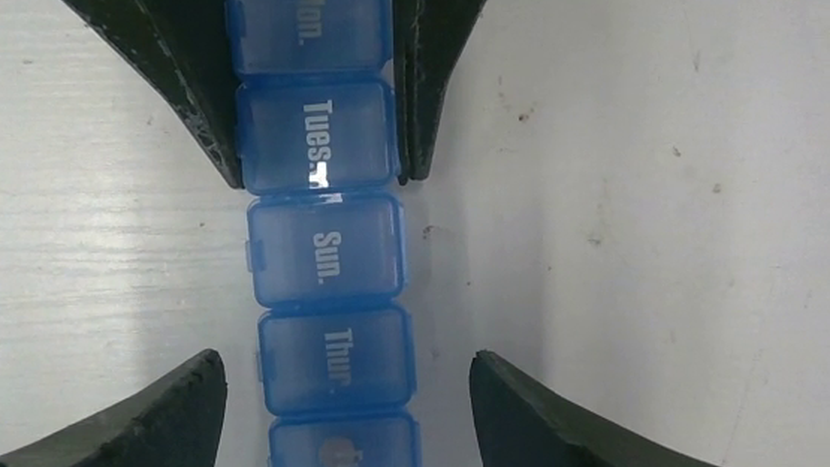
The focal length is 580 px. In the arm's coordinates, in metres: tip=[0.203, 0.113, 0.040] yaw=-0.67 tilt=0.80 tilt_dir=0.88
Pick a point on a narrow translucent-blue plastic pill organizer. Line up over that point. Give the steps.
Narrow translucent-blue plastic pill organizer: at (310, 21)
Spot straight below the gripper: (347, 362)
Gap right in the image ~ -0.010 m
Gap up in the image ~ 0.085 m
Image right, in the arm's axes = (cos(yaw), sin(yaw)) = (cos(-0.67), sin(-0.67)) = (0.784, -0.621)
Image up, in the arm's axes = (-sin(yaw), cos(yaw)) = (0.621, 0.784)
Move = gap right * image right + gap up * image up = -0.010 * (0.784, -0.621) + 0.085 * (0.621, 0.784) = (0.045, 0.073) m
Goal = tip + move = (0.203, 0.113) + (0.045, 0.073) = (0.248, 0.186) m
Distance to move = sqrt(0.045**2 + 0.073**2) = 0.086 m
Lined up already (within 0.02 m)? 0.086 >= 0.02, so no
